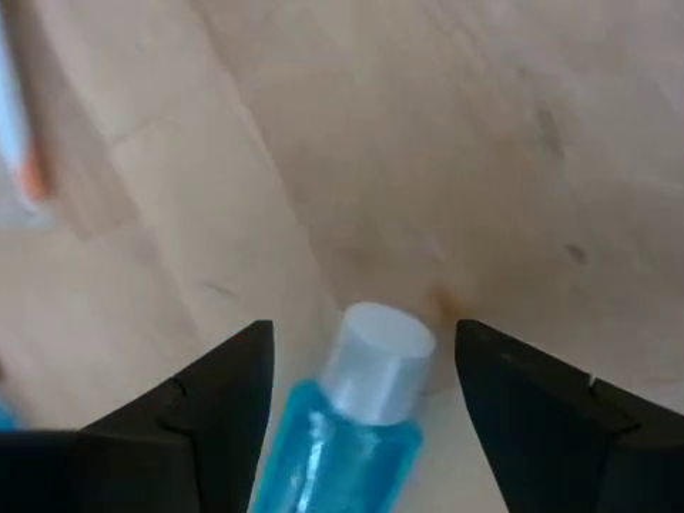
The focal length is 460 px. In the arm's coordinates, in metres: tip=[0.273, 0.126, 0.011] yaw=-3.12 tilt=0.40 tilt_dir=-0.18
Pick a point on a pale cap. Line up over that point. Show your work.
Pale cap: at (354, 415)
Spot straight below the gripper: (366, 333)
Error right in the image ≈ -0.001 m
Error up in the image ≈ -0.021 m
Image right, in the arm's axes = (cos(yaw), sin(yaw)) = (cos(-3.12), sin(-3.12)) = (-1.000, -0.022)
Image up, in the arm's axes = (-sin(yaw), cos(yaw)) = (0.022, -1.000)
Move = error right × image right + error up × image up = -0.001 × (-1.000, -0.022) + (-0.021) × (0.022, -1.000) = (0.001, 0.021) m
Target = tip + move = (0.273, 0.126) + (0.001, 0.021) = (0.274, 0.147) m
Distance to move = √(0.001² + 0.021²) = 0.021 m
Lined up already (within 0.02 m)? 0.021 ≥ 0.02, so no
